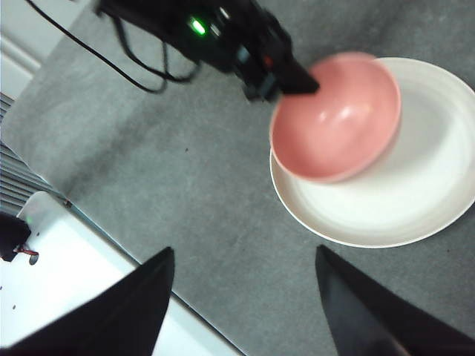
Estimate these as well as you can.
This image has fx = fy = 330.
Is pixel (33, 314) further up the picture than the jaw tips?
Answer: No.
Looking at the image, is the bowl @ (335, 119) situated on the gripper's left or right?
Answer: I'd say right.
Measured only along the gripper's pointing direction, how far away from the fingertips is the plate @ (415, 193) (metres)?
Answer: The plate @ (415, 193): 0.182 metres.
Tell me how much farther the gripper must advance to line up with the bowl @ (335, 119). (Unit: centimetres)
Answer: 23.3 centimetres more.
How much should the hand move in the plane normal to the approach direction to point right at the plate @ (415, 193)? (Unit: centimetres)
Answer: It's 16.0 centimetres right and 5.6 centimetres down in the gripper's frame.
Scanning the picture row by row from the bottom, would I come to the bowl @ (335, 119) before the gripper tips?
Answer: No.
